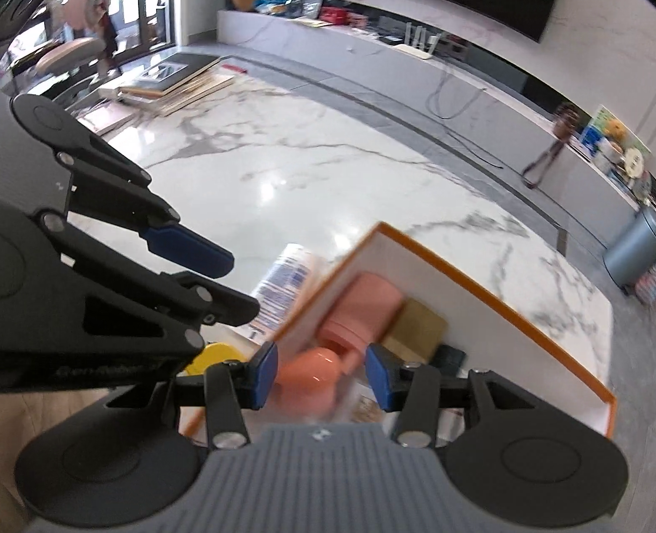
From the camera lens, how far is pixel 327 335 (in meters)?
0.271

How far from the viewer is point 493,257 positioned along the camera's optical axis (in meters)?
0.426

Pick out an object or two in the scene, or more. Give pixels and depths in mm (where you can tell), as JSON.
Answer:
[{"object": "orange ball", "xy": [311, 380], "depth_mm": 190}, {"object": "box", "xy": [476, 282]}]

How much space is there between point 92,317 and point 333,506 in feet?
0.229

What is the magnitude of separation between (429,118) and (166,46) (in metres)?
2.320

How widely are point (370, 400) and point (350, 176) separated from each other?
13.38 inches

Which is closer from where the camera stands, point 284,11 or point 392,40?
point 392,40

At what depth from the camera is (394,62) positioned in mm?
1471

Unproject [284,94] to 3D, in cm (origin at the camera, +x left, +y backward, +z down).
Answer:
(9.5, -62.4, -38.3)

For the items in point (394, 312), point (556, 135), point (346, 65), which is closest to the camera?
point (394, 312)

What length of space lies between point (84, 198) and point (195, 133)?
0.470 m

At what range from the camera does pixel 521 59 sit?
3.945 ft

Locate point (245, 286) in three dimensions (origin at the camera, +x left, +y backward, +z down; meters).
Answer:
(0.090, -0.336, 0.022)

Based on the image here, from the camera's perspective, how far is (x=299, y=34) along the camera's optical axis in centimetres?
166.7

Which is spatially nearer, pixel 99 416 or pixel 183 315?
pixel 99 416

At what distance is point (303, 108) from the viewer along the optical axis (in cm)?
59.0

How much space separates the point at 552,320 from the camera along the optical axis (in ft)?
1.235

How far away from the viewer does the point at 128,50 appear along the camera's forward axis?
175.3 centimetres
